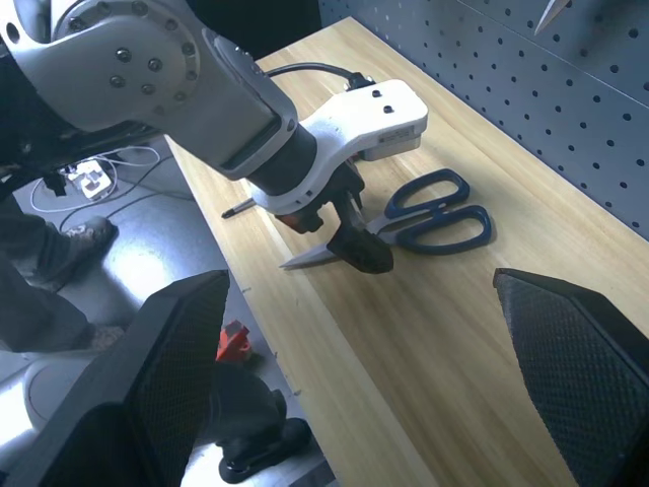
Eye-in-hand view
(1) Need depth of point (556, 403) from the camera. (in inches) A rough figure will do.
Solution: It's roughly 3 inches from the lens.
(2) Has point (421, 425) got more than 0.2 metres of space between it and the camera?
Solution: yes
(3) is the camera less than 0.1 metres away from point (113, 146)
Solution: no
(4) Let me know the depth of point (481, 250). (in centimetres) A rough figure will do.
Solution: Around 32 centimetres.
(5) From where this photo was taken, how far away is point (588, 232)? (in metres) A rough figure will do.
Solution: It's 0.31 metres away.
